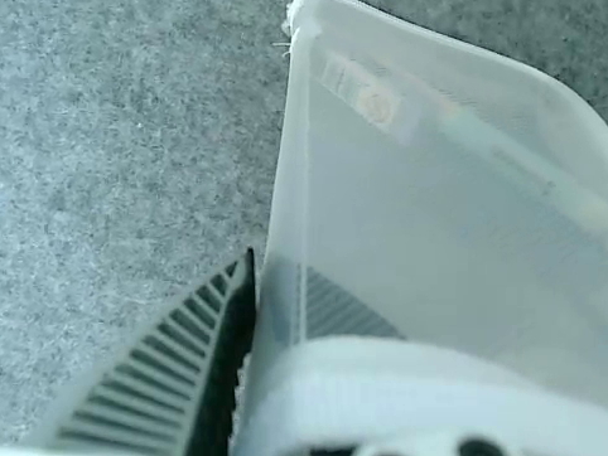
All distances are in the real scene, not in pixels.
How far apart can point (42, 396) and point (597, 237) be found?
24.9 cm

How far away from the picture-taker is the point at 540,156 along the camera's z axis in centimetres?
20.1

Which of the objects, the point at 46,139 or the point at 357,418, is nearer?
the point at 357,418

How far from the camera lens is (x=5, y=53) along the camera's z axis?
25.6 cm

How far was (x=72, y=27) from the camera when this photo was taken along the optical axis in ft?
0.84

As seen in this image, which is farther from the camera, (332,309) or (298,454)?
(332,309)

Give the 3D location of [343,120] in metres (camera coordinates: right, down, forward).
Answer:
(0.014, -0.038, 0.198)

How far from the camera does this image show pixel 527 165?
20.0 centimetres

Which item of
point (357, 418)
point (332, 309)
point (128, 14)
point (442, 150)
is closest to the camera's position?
point (357, 418)

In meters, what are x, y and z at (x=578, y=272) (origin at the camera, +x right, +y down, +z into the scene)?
(0.090, 0.015, 0.187)

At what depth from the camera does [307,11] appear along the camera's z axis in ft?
0.85

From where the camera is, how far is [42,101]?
259mm

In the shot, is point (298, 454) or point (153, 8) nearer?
point (298, 454)

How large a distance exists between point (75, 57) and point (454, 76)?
6.68 inches

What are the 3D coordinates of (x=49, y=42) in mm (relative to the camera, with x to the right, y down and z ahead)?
(-114, -84, 257)

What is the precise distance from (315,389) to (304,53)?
0.18 meters

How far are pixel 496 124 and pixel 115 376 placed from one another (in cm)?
16.7

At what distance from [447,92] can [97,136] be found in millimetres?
159

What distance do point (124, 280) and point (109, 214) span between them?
0.03 meters

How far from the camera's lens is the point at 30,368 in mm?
272

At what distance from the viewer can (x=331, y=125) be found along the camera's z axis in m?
0.20

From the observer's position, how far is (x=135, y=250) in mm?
270

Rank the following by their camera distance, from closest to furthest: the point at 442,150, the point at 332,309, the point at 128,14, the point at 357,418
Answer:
the point at 357,418 → the point at 332,309 → the point at 442,150 → the point at 128,14
